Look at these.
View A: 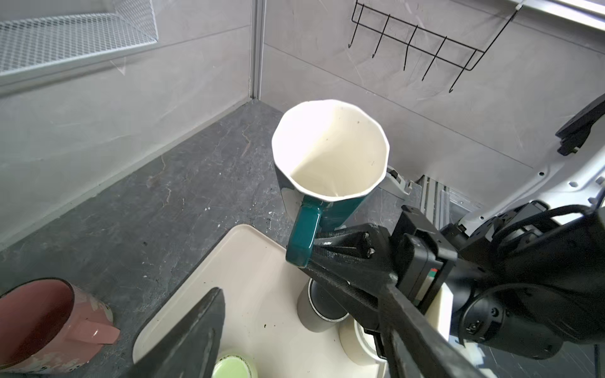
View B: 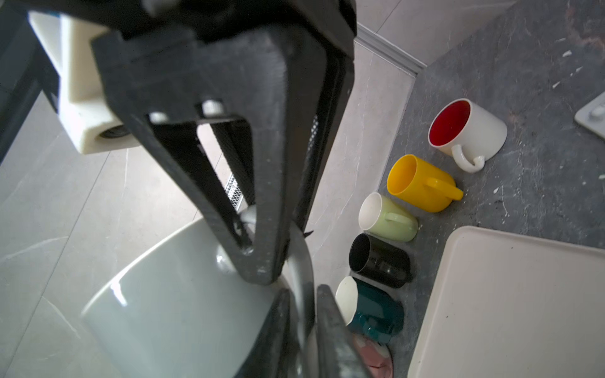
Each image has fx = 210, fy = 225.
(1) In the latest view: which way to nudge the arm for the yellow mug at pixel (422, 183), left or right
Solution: right
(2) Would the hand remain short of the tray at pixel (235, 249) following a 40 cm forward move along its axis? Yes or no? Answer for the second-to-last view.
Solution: No
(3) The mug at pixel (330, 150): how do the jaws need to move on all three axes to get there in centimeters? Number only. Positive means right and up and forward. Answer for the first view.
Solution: 2.8, 2.1, 12.6
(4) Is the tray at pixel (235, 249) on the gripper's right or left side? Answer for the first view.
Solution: left
